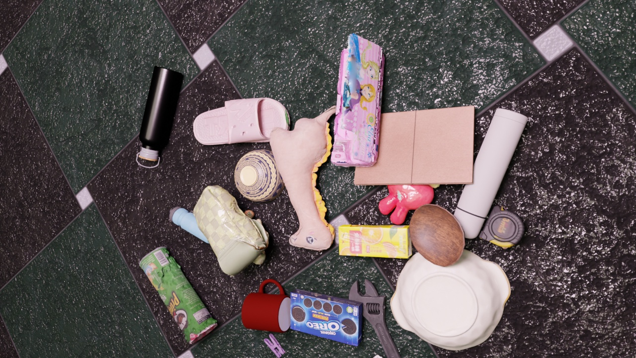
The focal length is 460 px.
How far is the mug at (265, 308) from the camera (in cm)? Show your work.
Edges: (268, 278), (268, 331)
Actual size ~ 10.8 cm
Size in pixels = 331 - 278 = 53 px
Distance = focal length * actual size / size in pixels = 460 * 10.8 / 53 = 93.7 cm
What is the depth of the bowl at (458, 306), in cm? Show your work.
Edges: (390, 299), (507, 299)
Actual size ~ 20.7 cm
Size in pixels = 507 - 390 = 117 px
Distance = focal length * actual size / size in pixels = 460 * 20.7 / 117 = 81.4 cm
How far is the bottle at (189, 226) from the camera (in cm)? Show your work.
Edges: (169, 218), (208, 241)
Actual size ~ 10.3 cm
Size in pixels = sqrt((208 - 169)**2 + (241 - 218)**2) = 45 px
Distance = focal length * actual size / size in pixels = 460 * 10.3 / 45 = 105.3 cm
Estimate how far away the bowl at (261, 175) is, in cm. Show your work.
Edges: (258, 149), (258, 201)
Actual size ~ 10.9 cm
Size in pixels = 201 - 149 = 52 px
Distance = focal length * actual size / size in pixels = 460 * 10.9 / 52 = 96.4 cm
